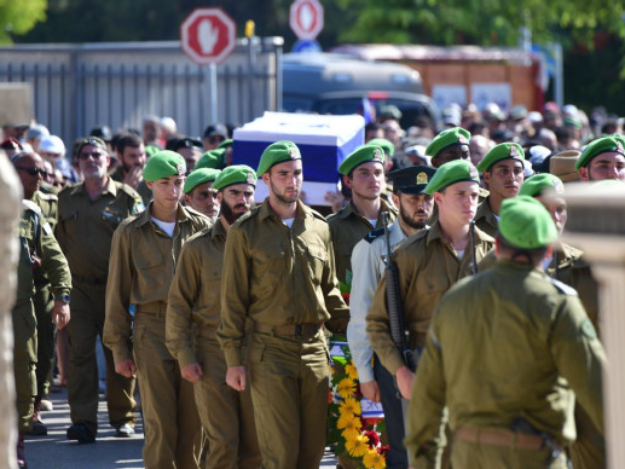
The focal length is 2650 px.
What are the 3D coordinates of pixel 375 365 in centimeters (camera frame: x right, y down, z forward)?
(34, 70, 1410)

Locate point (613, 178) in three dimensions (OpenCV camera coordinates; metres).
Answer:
(1.83, -0.34, 16.12)

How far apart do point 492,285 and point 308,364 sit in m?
4.45

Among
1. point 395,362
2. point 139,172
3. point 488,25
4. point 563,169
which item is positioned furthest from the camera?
point 488,25

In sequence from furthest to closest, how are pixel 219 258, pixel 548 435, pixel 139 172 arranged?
1. pixel 139 172
2. pixel 219 258
3. pixel 548 435

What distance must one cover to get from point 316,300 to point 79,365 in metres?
5.95

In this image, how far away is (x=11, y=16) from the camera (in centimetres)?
5135

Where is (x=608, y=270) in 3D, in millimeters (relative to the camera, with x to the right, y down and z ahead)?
(900, 108, 8037)

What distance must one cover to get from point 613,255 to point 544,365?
2365mm

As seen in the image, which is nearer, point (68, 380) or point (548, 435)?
point (548, 435)

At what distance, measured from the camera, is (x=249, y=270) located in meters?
14.8

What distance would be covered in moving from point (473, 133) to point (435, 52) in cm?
2832

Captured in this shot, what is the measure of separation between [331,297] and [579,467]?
10.7ft

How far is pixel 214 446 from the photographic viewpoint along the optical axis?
15.3 metres

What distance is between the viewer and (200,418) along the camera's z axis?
1618cm

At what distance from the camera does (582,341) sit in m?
10.1

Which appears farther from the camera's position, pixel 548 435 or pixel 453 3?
pixel 453 3

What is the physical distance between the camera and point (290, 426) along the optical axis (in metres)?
14.5

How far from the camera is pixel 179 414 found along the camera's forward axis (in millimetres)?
16429

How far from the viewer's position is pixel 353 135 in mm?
20422

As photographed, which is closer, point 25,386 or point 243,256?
point 243,256

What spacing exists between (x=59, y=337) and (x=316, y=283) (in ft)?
28.6

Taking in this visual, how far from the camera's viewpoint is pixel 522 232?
34.0 ft
